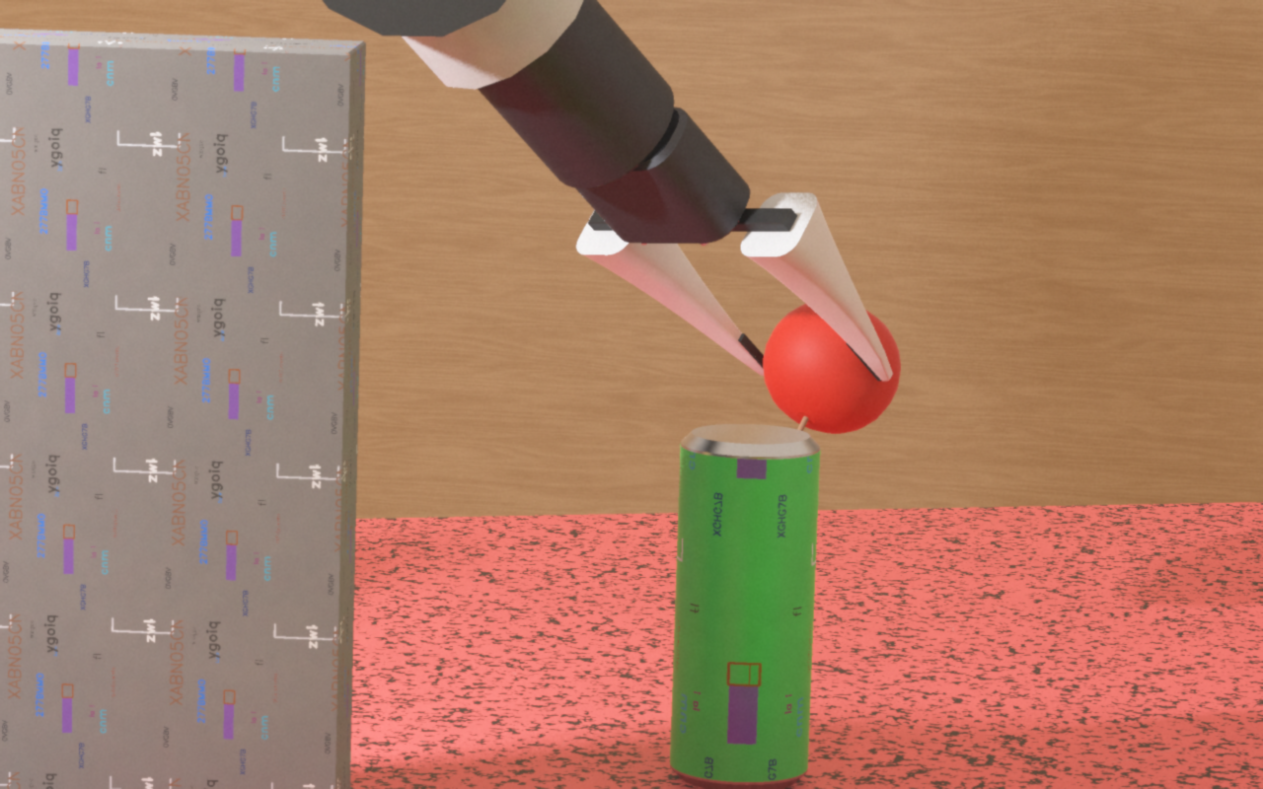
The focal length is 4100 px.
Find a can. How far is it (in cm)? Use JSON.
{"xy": [744, 606], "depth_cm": 153.9}
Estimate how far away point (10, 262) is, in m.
1.369
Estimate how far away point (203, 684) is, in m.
1.390
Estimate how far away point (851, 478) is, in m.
4.017
